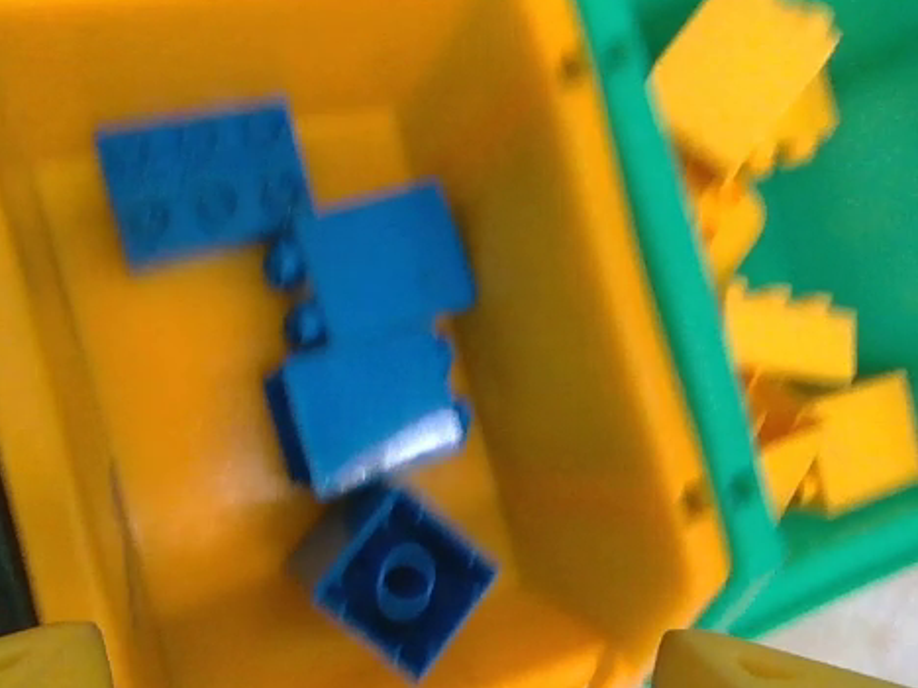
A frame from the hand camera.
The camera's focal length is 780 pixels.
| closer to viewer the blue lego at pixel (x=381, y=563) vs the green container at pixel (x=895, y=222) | blue lego |
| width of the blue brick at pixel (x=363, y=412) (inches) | 1.6 |
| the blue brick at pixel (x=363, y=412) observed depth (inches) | 7.0 |
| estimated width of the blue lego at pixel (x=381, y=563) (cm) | 4.2 |
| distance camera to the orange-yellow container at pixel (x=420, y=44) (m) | 0.172 |
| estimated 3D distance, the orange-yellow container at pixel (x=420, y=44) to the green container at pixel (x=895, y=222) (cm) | 14.7 |
